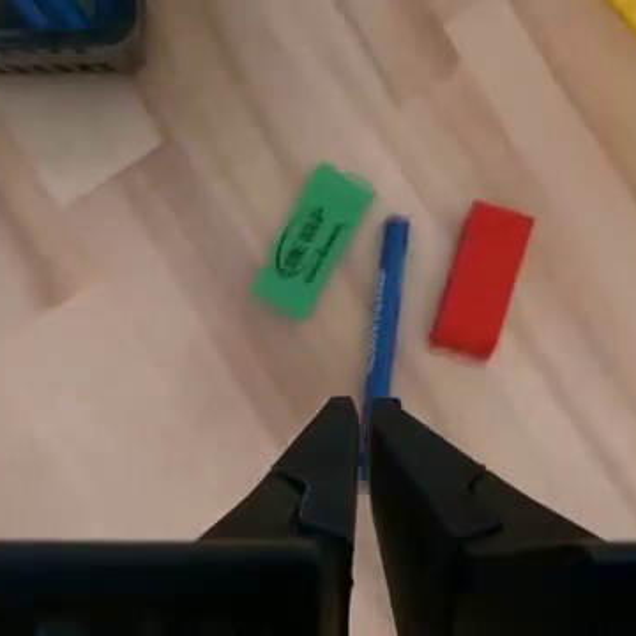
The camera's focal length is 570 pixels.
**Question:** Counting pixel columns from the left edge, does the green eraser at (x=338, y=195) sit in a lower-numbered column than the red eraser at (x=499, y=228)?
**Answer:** Yes

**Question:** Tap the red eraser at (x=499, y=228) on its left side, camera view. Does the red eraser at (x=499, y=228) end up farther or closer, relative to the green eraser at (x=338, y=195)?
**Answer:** Farther

